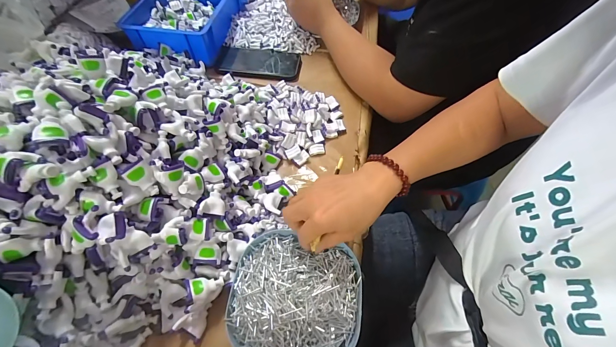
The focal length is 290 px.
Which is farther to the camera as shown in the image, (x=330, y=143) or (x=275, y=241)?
(x=330, y=143)

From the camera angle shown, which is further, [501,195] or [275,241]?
[275,241]

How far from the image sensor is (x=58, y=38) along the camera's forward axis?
0.475 m

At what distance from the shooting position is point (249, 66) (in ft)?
1.894

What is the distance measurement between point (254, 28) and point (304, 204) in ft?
1.651

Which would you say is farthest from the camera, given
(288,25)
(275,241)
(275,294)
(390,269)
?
(288,25)

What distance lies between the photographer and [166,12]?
0.633m

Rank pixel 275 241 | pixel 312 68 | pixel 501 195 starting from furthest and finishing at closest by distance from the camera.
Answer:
pixel 312 68
pixel 275 241
pixel 501 195

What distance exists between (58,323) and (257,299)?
0.616ft

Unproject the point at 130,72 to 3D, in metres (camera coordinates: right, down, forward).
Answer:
(-0.245, -0.140, 0.394)

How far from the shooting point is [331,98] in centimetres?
52.9

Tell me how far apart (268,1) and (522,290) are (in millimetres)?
789

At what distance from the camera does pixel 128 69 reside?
39.1 centimetres

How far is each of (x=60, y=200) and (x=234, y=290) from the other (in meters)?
0.189

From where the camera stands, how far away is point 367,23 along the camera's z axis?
67.4 centimetres

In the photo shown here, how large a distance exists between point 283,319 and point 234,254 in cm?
10.1

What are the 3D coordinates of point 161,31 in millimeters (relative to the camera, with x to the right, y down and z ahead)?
(-282, -274, 552)

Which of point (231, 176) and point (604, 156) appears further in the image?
point (231, 176)

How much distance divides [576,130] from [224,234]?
334 mm

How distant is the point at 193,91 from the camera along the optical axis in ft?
1.373

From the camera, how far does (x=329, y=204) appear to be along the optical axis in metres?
0.292

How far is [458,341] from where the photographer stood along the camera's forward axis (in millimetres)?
308

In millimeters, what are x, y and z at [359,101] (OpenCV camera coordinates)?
(97, -135, 535)
